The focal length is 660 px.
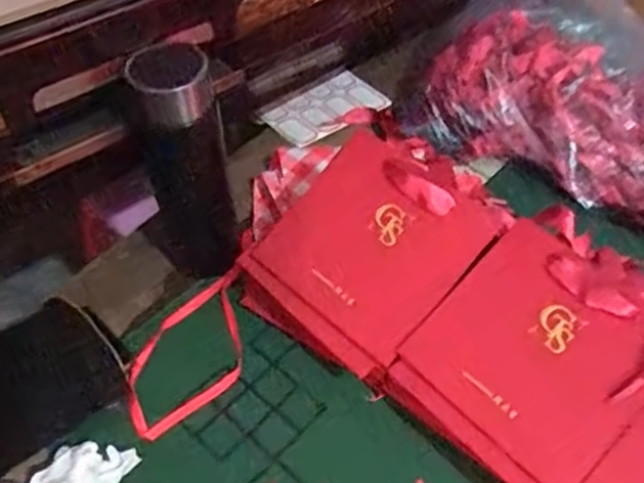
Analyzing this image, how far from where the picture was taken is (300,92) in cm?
77.4

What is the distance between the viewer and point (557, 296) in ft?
1.54

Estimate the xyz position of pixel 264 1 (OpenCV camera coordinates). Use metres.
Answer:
(-0.046, -0.190, 0.521)

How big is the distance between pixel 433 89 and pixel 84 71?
368mm

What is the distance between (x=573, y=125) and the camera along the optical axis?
64.4 cm

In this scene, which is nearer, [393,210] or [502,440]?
[502,440]

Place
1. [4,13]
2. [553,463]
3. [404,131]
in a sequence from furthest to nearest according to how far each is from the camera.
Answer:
[404,131] > [553,463] > [4,13]

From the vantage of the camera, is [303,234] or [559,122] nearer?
[303,234]

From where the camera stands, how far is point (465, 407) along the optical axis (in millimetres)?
462

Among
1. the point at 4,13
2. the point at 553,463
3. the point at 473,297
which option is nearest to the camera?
the point at 4,13

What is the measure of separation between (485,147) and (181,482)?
0.44m

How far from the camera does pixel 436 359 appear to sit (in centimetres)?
47.6

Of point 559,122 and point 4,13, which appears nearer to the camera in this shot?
point 4,13

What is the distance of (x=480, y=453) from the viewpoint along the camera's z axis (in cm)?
45.4

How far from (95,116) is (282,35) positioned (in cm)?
17.9

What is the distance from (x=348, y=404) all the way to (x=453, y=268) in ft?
0.43

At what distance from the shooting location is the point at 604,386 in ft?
1.45

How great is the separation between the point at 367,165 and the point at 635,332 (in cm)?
22.6

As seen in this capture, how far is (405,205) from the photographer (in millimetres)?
515

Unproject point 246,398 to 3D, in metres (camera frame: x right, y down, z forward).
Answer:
(-0.059, 0.123, 0.515)

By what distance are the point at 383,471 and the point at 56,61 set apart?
0.37 metres

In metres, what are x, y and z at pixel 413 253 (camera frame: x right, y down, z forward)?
(0.070, 0.009, 0.509)

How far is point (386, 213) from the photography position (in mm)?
517
